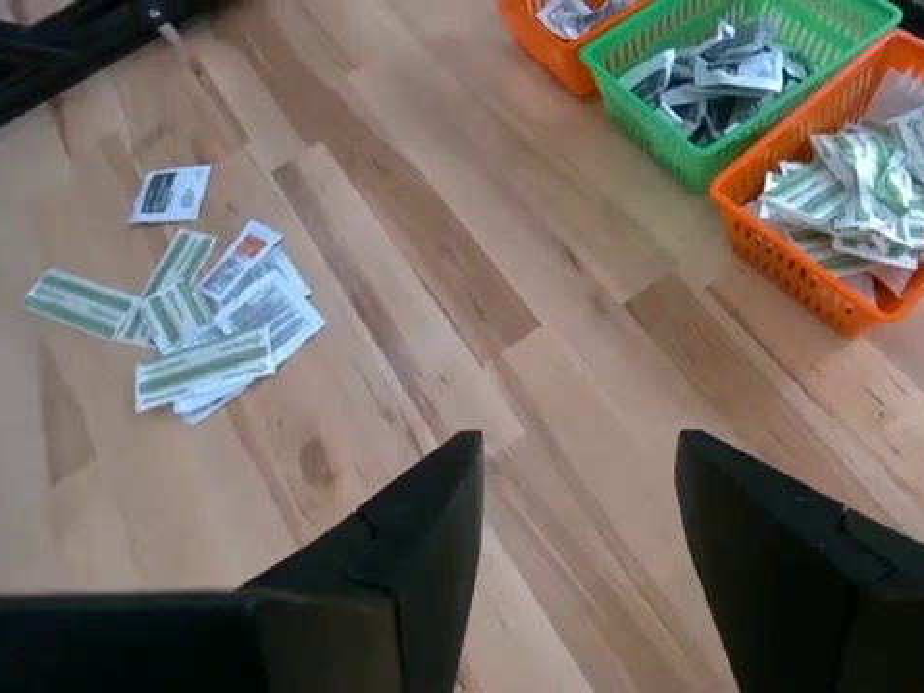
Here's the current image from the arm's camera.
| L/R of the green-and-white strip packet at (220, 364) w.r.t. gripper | Left |
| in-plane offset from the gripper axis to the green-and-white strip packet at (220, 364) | 8.0 inches to the left and 3.6 inches down |
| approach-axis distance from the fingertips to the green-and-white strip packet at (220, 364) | 10.4 inches |
